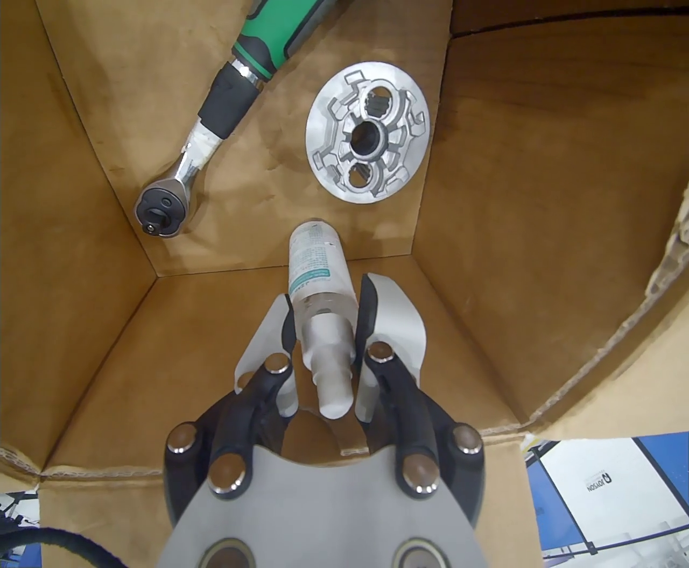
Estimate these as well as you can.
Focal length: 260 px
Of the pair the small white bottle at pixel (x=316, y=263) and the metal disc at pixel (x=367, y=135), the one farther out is the small white bottle.
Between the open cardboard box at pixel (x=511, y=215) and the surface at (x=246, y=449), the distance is 5.2 inches.
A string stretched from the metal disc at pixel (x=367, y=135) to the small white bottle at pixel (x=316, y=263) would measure 2.7 inches.
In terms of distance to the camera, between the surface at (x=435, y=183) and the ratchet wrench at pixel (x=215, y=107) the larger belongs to the surface at (x=435, y=183).
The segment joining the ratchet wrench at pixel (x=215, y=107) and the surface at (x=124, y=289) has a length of 5.3 inches.
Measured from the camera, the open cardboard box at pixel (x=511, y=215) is 4.5 inches away.
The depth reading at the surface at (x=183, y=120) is 5.8 inches.
